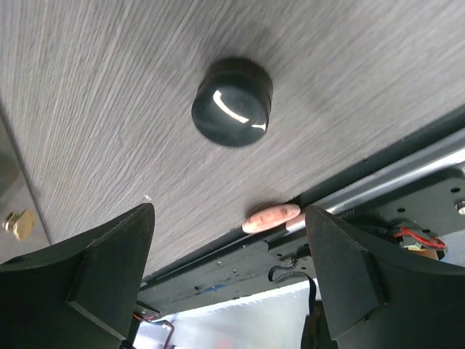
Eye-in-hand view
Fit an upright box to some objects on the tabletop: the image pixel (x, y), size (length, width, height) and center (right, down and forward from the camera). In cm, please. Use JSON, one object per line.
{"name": "black cylinder", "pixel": [231, 107], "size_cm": [4.2, 4.1, 3.3], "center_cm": [0.2, -4.4, 17.1]}

